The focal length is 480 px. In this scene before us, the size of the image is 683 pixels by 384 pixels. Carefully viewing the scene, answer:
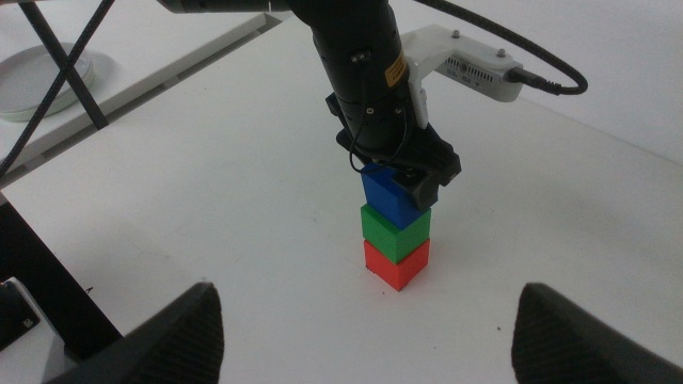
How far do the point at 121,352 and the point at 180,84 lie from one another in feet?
2.542

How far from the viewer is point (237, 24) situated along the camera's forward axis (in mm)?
902

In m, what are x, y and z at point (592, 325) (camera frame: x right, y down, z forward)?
(0.048, 0.026, 0.093)

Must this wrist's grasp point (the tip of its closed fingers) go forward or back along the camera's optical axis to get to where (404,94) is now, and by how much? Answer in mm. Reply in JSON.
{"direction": "forward", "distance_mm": 215}

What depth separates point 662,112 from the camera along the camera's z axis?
1.898 feet

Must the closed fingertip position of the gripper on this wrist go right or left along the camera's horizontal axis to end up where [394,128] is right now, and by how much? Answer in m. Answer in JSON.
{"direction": "right", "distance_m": 0.031}

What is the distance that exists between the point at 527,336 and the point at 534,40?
61.6 cm

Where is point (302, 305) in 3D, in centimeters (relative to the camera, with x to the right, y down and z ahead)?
(-4.3, 12.4, 52.4)

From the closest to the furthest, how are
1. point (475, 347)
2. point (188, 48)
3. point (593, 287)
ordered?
point (475, 347) < point (593, 287) < point (188, 48)

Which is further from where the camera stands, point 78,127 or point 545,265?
point 78,127

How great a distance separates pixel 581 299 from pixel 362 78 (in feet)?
1.186

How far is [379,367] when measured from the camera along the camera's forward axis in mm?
476

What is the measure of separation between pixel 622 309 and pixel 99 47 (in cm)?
90.6

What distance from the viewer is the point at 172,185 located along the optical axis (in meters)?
0.653

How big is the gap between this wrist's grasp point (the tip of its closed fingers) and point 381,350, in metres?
0.391

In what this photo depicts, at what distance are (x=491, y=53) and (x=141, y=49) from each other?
70.9 cm

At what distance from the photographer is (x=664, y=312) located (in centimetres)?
49.2

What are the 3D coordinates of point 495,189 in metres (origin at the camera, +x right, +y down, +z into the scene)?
(0.193, -0.002, 0.608)

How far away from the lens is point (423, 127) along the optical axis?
14.44 inches

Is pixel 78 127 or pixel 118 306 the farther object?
pixel 78 127

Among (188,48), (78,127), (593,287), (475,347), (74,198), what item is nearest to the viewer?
(475,347)

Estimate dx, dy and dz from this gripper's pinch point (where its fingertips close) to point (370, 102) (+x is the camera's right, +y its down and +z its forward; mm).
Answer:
(13, -91, 207)

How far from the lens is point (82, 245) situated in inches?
23.64

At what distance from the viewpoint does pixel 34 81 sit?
0.809 metres

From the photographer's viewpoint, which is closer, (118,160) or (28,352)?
(28,352)

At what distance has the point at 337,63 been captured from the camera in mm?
301

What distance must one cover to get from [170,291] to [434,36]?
39.7 centimetres
